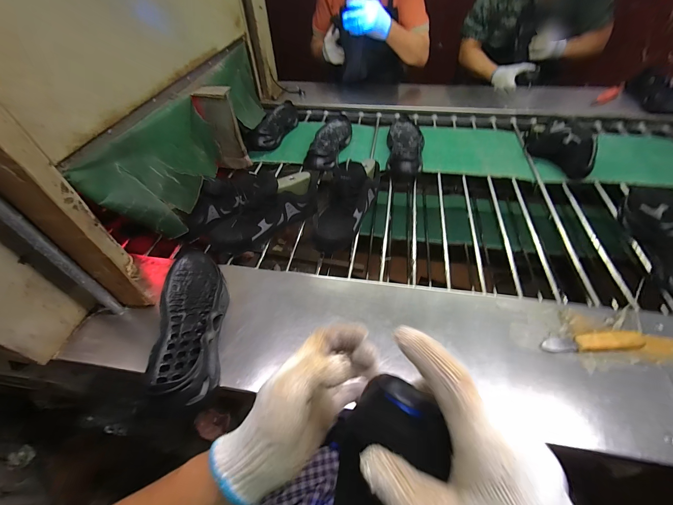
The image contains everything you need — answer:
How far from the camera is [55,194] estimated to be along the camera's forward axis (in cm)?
43.6

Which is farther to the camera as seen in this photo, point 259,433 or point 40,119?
point 40,119

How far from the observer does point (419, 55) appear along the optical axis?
47.32 inches

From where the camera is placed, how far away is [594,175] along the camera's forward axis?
833 mm

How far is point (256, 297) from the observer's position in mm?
564

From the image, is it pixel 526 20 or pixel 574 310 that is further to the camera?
pixel 526 20

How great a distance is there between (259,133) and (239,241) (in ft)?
1.605

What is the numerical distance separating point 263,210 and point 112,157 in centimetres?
30.5

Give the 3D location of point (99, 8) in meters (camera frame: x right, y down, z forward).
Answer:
(-0.423, -0.435, 0.521)

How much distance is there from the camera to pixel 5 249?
41.9 cm

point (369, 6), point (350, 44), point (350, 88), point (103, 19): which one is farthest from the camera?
point (350, 88)

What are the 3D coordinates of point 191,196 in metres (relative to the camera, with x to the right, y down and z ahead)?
(-0.321, -0.123, 0.646)

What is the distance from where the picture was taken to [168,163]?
0.679 metres

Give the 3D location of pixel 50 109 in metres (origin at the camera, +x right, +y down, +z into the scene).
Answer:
(-0.447, -0.224, 0.455)

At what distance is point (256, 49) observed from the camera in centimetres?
108.5

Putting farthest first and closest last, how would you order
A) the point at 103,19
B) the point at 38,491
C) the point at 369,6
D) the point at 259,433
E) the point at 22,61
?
the point at 369,6 > the point at 38,491 > the point at 103,19 > the point at 22,61 > the point at 259,433

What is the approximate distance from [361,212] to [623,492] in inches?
44.03

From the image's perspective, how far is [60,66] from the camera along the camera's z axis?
18.15 inches

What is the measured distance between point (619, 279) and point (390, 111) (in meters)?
0.905

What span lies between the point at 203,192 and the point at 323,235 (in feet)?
0.937

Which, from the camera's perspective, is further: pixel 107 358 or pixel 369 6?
pixel 369 6

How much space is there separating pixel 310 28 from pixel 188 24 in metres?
0.839

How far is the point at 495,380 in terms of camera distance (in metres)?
0.458
